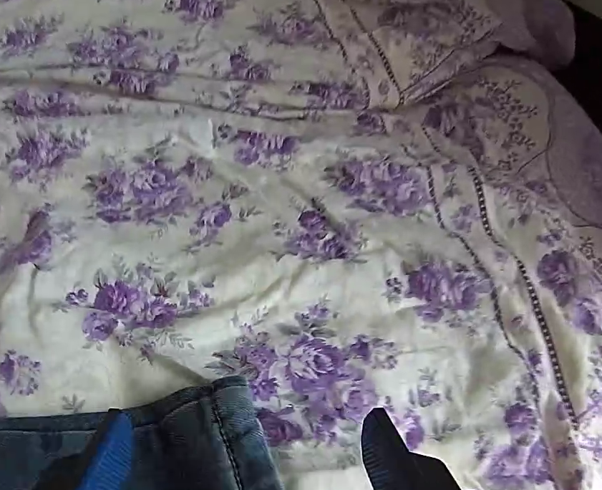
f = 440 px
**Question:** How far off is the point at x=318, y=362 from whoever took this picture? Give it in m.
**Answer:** 0.185 m

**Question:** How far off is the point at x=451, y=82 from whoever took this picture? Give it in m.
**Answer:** 0.380 m

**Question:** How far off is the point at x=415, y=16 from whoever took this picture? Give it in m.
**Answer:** 0.381 m

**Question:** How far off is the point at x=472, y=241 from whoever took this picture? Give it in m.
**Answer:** 0.260 m

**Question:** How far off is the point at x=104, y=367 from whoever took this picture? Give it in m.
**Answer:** 0.164 m

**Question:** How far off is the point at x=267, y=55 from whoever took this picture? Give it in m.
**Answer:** 0.350 m

